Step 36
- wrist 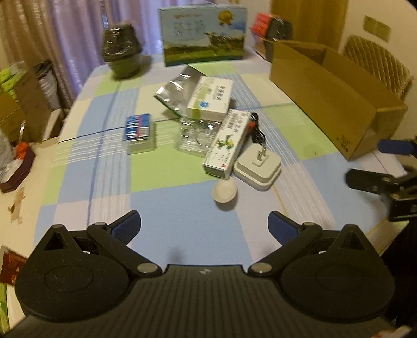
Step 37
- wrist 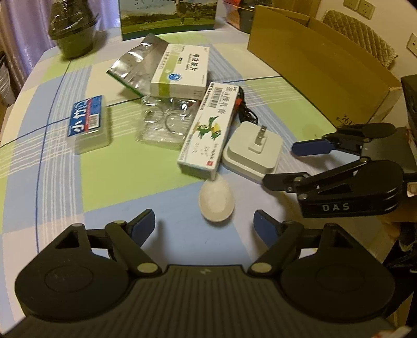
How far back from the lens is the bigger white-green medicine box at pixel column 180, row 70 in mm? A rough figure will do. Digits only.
242

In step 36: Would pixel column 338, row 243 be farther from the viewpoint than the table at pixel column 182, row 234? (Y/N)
N.

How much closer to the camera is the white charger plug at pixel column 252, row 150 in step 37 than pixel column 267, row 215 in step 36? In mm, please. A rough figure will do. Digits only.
55

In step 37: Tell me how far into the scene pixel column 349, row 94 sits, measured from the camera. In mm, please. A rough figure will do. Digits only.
236

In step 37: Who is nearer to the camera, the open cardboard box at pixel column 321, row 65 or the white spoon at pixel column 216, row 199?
white spoon

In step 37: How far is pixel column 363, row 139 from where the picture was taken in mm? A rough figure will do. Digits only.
151

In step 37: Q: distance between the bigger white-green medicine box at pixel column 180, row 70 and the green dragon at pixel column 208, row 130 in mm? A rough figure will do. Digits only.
105

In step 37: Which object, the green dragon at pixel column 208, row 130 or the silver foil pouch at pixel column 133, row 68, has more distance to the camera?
silver foil pouch

